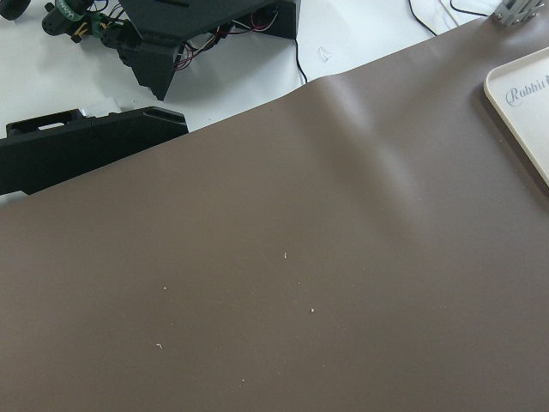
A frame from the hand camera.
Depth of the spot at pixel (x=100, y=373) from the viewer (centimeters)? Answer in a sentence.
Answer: The distance from the camera to the spot at pixel (x=100, y=373) is 43.4 cm.
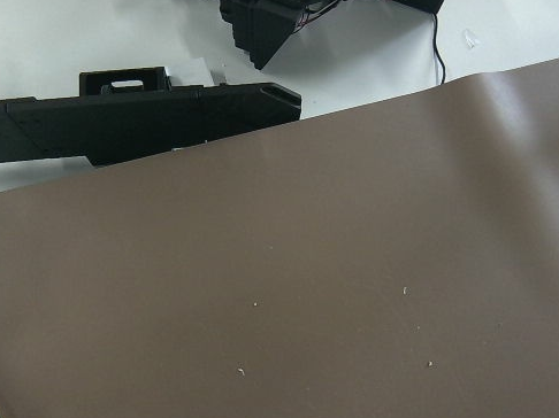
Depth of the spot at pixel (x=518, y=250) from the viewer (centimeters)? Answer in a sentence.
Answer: The distance from the camera to the spot at pixel (x=518, y=250) is 54.7 cm.
